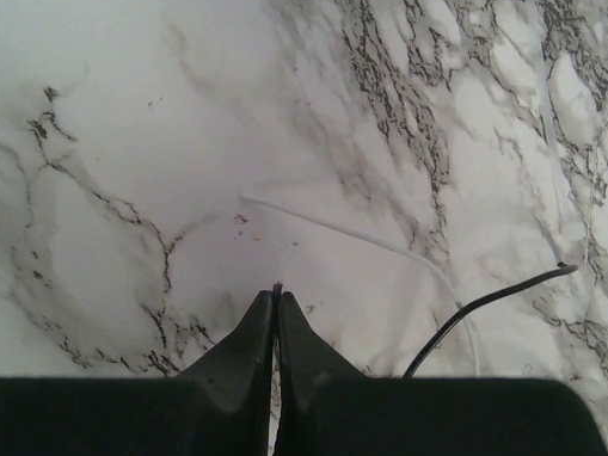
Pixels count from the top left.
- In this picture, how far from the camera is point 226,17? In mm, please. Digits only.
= 140
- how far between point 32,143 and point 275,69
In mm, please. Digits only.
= 73
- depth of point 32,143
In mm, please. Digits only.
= 121
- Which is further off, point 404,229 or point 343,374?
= point 404,229
